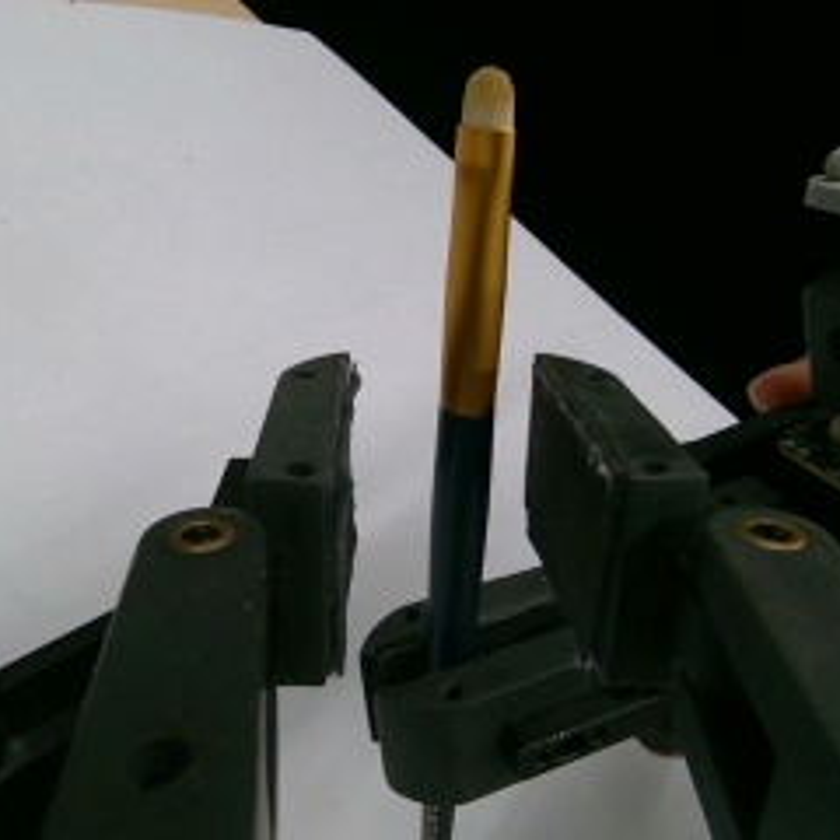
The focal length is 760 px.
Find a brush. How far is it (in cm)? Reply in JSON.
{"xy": [474, 316], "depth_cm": 8.5}
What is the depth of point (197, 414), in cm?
26.2
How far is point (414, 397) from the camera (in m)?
0.33
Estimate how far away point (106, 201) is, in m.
0.31
